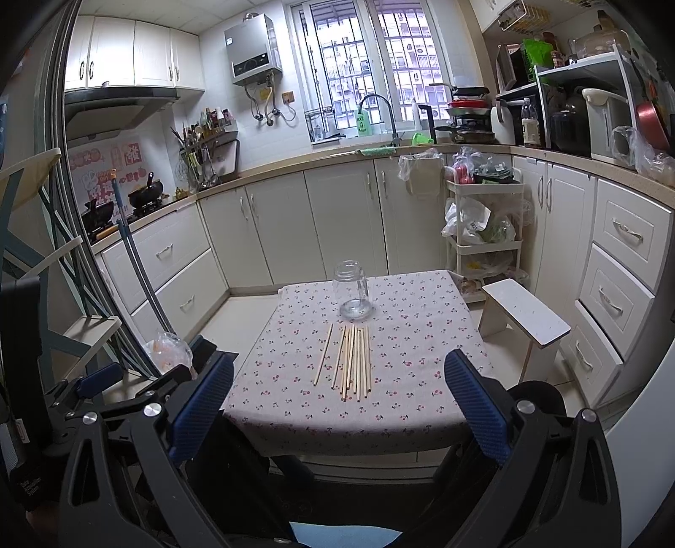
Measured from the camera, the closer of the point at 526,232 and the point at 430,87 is the point at 526,232.
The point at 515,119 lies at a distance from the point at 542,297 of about 1.01 m.
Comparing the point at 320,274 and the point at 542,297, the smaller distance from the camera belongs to the point at 542,297.
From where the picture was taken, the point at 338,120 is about 1.66 m away.
